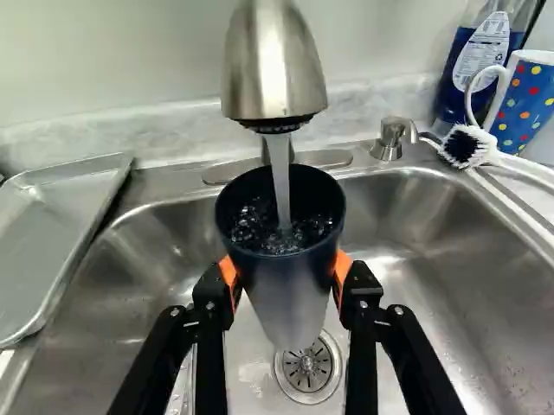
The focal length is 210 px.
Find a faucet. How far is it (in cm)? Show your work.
Pixel: (396, 129)
Edge pixels: (388, 160), (404, 118)
Size in pixels = sqrt((404 - 388)^2 + (160 - 118)^2) = 45 px
True size: about 6.9 cm
Depth = focal length * true size / size in pixels = 210 * 6.9 / 45 = 32.2 cm
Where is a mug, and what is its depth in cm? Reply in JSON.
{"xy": [514, 94], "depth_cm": 27.4}
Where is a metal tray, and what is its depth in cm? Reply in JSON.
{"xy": [53, 207], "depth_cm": 33.2}
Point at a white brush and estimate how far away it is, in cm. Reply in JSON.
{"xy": [468, 147], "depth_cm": 29.8}
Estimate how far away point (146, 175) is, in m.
0.377
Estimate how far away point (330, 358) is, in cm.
31.6
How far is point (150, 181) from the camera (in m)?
0.359
